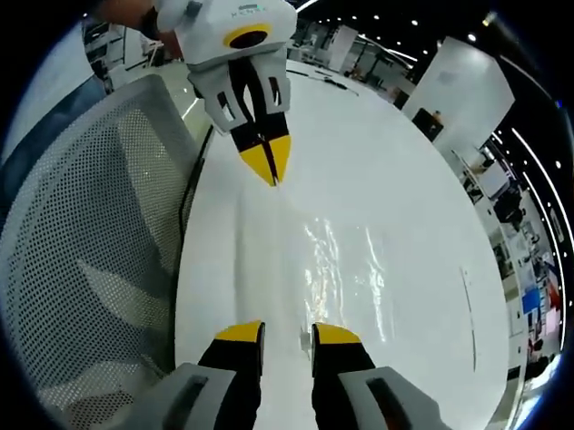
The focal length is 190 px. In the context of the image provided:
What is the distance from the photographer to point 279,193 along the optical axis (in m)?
0.267

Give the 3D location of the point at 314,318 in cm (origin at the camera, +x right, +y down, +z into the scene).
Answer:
(3.0, 11.0, 18.1)

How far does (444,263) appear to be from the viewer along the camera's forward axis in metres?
0.304

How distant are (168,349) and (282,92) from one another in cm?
26.8

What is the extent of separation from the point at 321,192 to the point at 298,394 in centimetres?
27.2

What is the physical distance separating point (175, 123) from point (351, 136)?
0.423 meters

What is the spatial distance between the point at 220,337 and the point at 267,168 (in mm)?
144

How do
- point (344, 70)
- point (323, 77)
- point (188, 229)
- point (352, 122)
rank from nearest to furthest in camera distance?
point (188, 229), point (352, 122), point (323, 77), point (344, 70)

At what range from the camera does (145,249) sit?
15.0cm

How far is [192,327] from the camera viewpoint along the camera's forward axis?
14.2cm

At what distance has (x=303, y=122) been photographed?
42.8 cm

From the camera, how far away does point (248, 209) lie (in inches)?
9.35

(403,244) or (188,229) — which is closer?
(188,229)

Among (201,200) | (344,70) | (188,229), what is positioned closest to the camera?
(188,229)

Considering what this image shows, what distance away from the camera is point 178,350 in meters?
0.123

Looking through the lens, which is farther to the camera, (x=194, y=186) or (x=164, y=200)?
(x=194, y=186)

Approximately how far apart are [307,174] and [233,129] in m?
0.180

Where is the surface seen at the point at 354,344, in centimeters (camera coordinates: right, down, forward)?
(3.2, 5.9, 7.0)

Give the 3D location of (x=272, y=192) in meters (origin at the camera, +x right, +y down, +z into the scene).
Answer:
(-0.020, -0.031, 0.265)

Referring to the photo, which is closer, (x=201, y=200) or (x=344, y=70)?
(x=201, y=200)

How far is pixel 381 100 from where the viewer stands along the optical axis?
1112 millimetres

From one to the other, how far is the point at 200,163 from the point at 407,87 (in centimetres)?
486.2

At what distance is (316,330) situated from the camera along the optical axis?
0.086 metres
